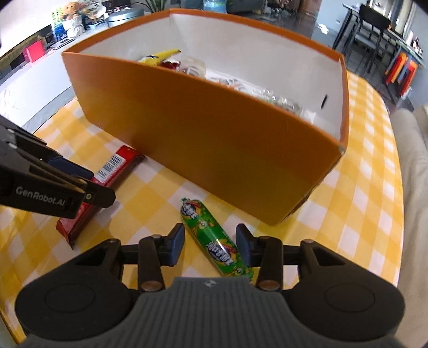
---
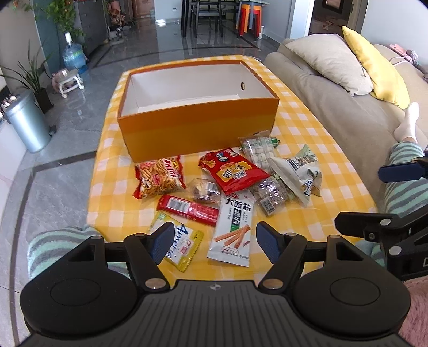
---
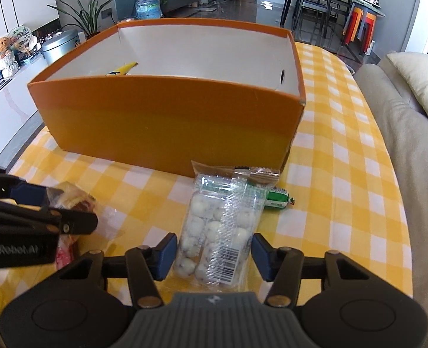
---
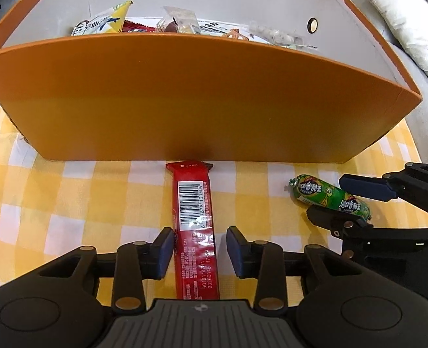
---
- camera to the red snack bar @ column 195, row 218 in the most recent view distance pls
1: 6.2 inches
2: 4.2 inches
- 1
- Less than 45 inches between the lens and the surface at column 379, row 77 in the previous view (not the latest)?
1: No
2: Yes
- 2
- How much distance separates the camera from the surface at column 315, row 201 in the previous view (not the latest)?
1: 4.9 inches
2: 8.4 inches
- 2
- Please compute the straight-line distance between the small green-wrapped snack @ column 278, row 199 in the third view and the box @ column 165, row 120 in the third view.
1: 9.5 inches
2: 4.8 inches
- 2
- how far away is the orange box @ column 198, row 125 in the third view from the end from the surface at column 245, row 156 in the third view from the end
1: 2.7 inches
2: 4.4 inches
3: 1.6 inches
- 2
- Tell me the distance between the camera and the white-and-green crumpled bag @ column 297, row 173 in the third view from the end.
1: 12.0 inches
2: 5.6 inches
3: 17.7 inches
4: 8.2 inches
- 1
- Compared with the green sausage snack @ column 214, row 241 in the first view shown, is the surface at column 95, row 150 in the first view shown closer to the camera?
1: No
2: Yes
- 1
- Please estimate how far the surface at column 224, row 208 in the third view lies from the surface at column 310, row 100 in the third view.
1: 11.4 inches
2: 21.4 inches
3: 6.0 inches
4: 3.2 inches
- 1
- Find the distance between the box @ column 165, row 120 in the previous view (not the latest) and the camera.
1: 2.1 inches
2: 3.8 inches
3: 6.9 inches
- 3
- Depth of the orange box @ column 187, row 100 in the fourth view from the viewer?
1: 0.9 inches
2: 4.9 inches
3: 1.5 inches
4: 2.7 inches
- 2
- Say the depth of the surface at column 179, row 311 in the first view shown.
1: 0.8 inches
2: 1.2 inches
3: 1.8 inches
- 3
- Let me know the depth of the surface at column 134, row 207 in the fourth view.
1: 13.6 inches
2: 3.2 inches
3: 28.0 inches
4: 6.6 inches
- 4
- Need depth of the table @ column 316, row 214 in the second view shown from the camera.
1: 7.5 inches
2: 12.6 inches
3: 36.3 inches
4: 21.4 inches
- 2
